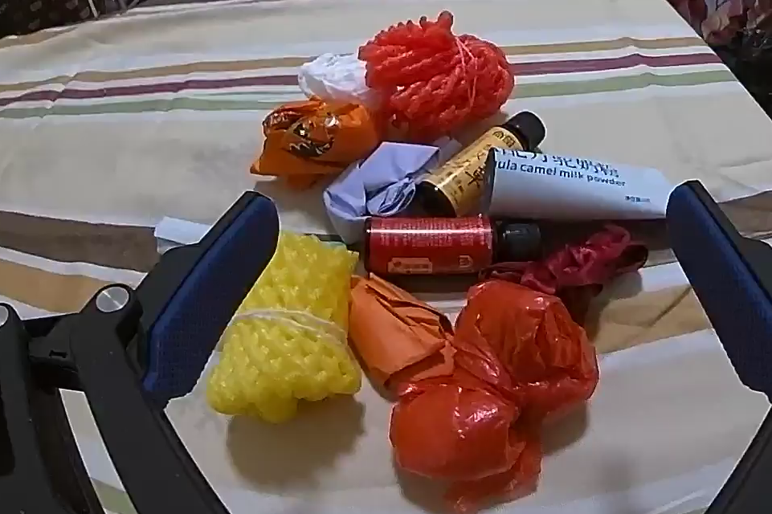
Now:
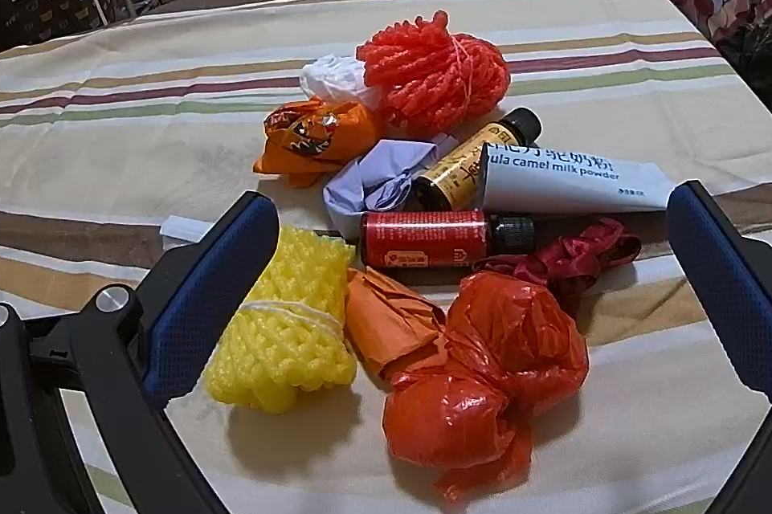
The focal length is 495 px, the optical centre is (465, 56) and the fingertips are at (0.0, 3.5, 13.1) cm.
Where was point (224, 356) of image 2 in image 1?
[226, 368]
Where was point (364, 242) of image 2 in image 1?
[367, 247]
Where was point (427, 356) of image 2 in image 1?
[434, 365]
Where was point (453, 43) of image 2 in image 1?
[457, 45]
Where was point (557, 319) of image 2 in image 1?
[569, 329]
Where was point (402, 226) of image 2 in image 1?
[406, 233]
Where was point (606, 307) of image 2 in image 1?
[612, 314]
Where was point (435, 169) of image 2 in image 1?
[438, 173]
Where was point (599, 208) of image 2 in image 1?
[605, 215]
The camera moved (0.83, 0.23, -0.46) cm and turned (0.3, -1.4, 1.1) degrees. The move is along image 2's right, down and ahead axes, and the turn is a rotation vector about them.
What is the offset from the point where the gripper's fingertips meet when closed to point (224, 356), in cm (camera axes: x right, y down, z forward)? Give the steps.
Match in image 1: (226, 368)
Lens distortion: too large to triangulate
Depth ≈ 12.9 cm
Right of the camera ≈ -8.2 cm
Down from the camera ≈ 10.1 cm
From the fingertips = (right, down, depth) − fingertips = (-8.2, 10.1, 12.9) − (0.0, 3.5, 13.1) = (-8.2, 6.6, -0.2) cm
Between the fingers? no
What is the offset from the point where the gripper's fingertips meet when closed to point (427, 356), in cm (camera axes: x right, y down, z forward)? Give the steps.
Match in image 1: (434, 365)
Lens distortion: noticeable, but triangulation still works here
Corrected for the turn = (434, 365) rotated by (-0.3, 1.4, -1.1) degrees = (452, 369)
Disparity in x = 452 − 427 = 25 px
Pixels from centre = 452 − 465 = -13 px
Depth = (focal length × move right − pixels from centre × move ahead) / disparity = (495 × 0.83 − (-13) × (-0.46)) / 25 = (410.85 − 5.98) / 25 = 404.87 / 25 = 16.2 cm
Right of the camera ≈ -1.4 cm
Down from the camera ≈ 11.4 cm
From the fingertips = (right, down, depth) − fingertips = (-1.4, 11.4, 16.2) − (0.0, 3.5, 13.1) = (-1.4, 7.9, 3.1) cm
Between the fingers? no
